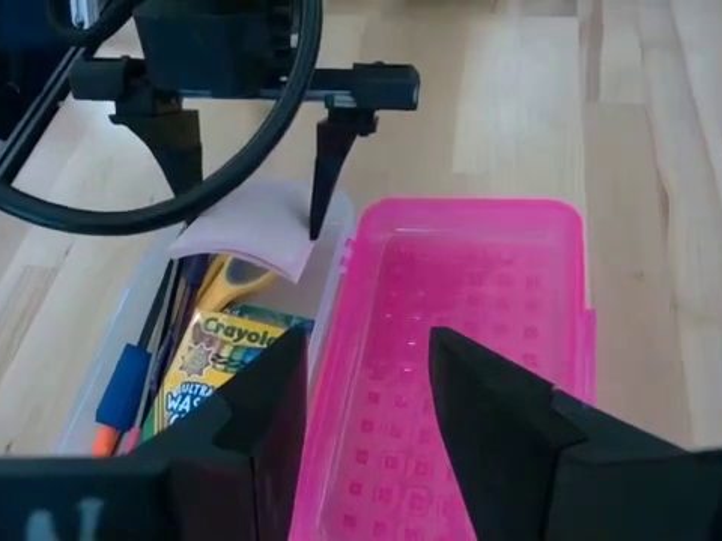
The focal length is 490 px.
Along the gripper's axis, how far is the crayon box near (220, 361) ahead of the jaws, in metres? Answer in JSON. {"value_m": 0.149}
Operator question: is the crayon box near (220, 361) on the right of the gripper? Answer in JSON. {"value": false}
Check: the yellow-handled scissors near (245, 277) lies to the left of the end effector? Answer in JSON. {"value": true}
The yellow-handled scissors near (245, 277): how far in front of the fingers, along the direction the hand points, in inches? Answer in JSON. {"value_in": 8.6}
